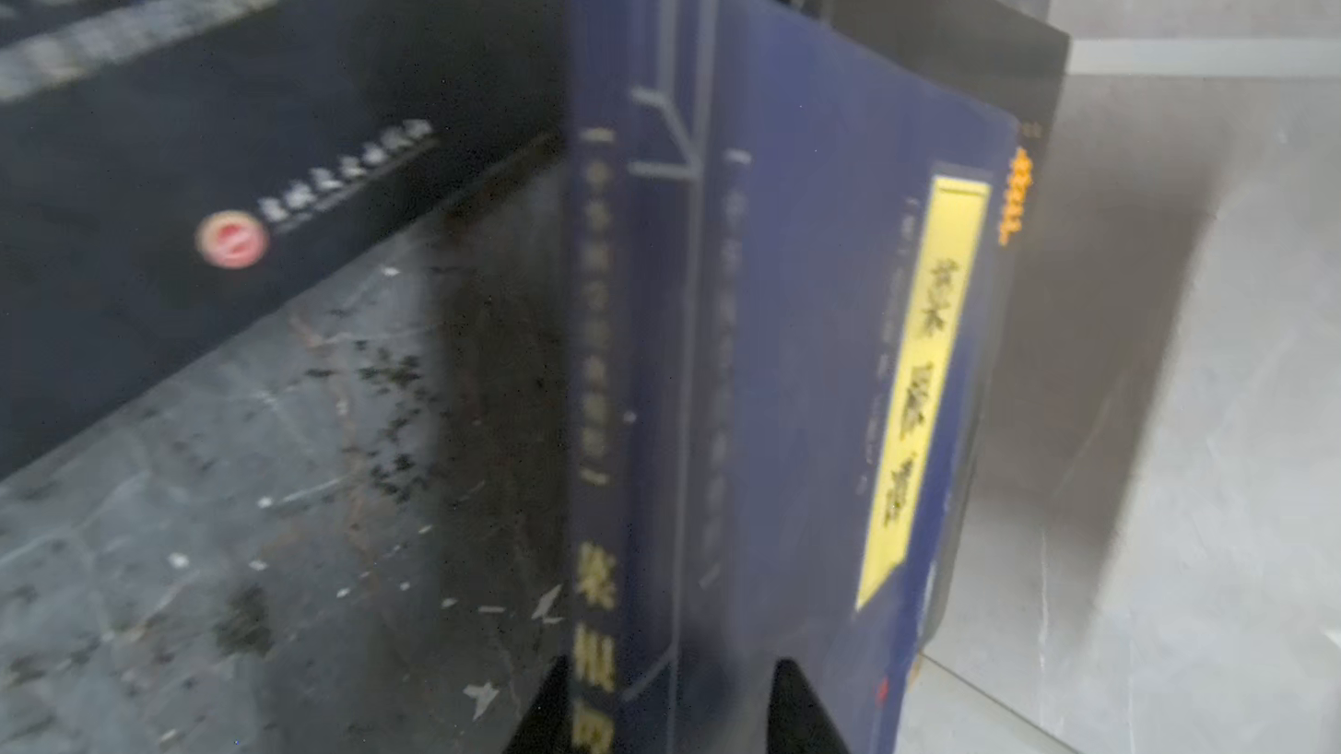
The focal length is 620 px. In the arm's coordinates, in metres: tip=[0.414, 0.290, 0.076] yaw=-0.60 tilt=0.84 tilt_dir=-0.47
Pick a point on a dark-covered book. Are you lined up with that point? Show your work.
Dark-covered book: pixel (200, 6)
Where the gripper would land if lowered vertically: (672, 688)
Offset right in the picture ≈ -0.030 m
Offset up in the picture ≈ 0.088 m
Picture right, in the arm's axes = (cos(yaw), sin(yaw)) = (cos(-0.60), sin(-0.60)) = (0.825, -0.565)
Picture up, in the arm's axes = (-sin(yaw), cos(yaw)) = (0.565, 0.825)
Move = offset right × picture right + offset up × picture up = -0.030 × (0.825, -0.565) + 0.088 × (0.565, 0.825) = (0.025, 0.090) m
Target = tip + move = (0.414, 0.290) + (0.025, 0.090) = (0.439, 0.380) m
Length of the move = √(0.025² + 0.090²) = 0.093 m
Lined up (within 0.02 m)? 0.093 ≥ 0.02, so no
